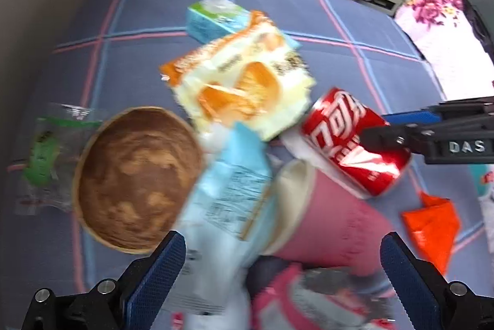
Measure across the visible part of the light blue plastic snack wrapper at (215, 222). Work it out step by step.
True size ≈ 5.3 cm
Edges: (184, 206), (264, 247)
Apparent size = √((264 − 184)² + (247 − 206)²) = 90 px
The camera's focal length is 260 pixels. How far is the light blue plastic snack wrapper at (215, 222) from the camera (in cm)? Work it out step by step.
Depth = focal length × true size / apparent size = 260 × 5.3 / 90 = 15.3 cm
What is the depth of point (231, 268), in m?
0.14
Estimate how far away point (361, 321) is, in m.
0.12
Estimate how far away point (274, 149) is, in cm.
22.8
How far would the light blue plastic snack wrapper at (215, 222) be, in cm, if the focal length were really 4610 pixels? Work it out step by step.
Depth = focal length × true size / apparent size = 4610 × 5.3 / 90 = 271.5 cm
